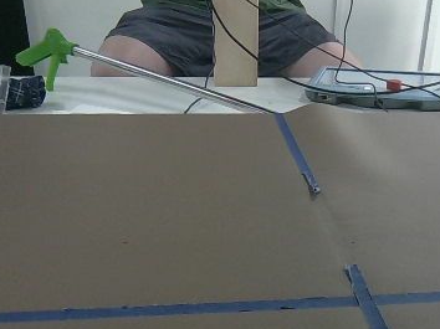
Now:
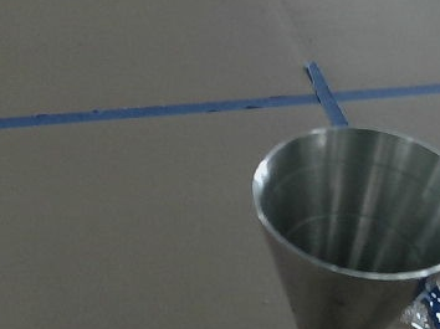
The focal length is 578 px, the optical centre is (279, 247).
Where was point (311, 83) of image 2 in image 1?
[350, 285]
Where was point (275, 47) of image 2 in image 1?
[316, 249]
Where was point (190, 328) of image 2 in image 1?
out of view
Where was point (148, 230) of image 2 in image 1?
out of view
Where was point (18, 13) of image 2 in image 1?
[73, 213]
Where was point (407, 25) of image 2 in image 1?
out of view
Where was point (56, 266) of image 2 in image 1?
out of view
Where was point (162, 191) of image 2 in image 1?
out of view
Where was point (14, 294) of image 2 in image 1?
out of view
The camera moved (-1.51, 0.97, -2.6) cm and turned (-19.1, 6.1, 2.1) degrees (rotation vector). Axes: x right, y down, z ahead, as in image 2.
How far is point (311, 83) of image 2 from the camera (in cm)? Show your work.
Match in image 1: (350, 285)
Lens distortion: small
Corrected for the turn = (350, 285) rotated by (19.1, -6.1, -2.1) degrees = (287, 87)
Parallax in x = 287 − 311 = -24 px
Pixels from centre = 287 − 279 = 8 px
Depth = (focal length × move right − pixels from centre × move ahead) / parallax = (578 × (-1.51) − 8 × (-2.6)) / (-24) = (-872.78 − (-20.8)) / (-24) = -851.98 / (-24) = 35.5 cm
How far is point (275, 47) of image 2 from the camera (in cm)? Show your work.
Match in image 1: (316, 249)
Lens distortion: small
Corrected for the turn = (316, 249) rotated by (19.1, -6.1, -2.1) degrees = (251, 49)
Parallax in x = 251 − 275 = -24 px
Pixels from centre = 251 − 279 = -28 px
Depth = (focal length × move right − pixels from centre × move ahead) / parallax = (578 × (-1.51) − (-28) × (-2.6)) / (-24) = (-872.78 − 72.8) / (-24) = -945.58 / (-24) = 39.4 cm
